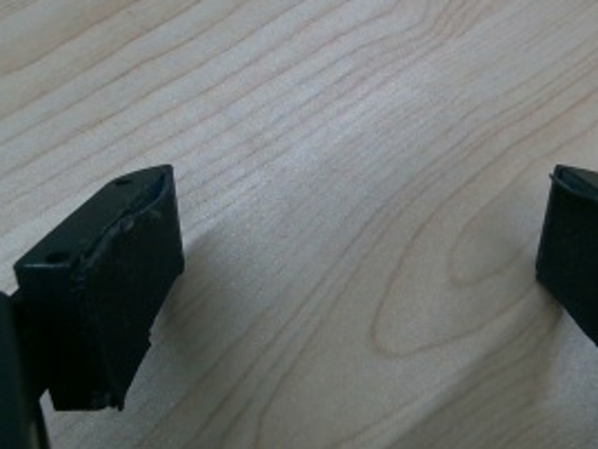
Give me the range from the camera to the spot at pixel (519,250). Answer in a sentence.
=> The camera sees the spot at pixel (519,250) at a depth of 111 millimetres.
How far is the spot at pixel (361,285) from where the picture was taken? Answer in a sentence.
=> The camera sees the spot at pixel (361,285) at a depth of 110 millimetres.
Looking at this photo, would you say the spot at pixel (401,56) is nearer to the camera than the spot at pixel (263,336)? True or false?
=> False
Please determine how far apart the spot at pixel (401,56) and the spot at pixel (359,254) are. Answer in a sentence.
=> Measured in 3D, the distance from the spot at pixel (401,56) to the spot at pixel (359,254) is 58 millimetres.
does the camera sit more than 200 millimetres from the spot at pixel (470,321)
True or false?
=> False
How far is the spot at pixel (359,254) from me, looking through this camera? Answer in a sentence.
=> The spot at pixel (359,254) has a depth from the camera of 112 millimetres.
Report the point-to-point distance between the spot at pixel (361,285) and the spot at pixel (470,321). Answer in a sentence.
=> The Euclidean distance from the spot at pixel (361,285) to the spot at pixel (470,321) measures 25 millimetres.
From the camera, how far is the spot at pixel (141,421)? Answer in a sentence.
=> From where the picture was taken, the spot at pixel (141,421) is about 104 millimetres away.
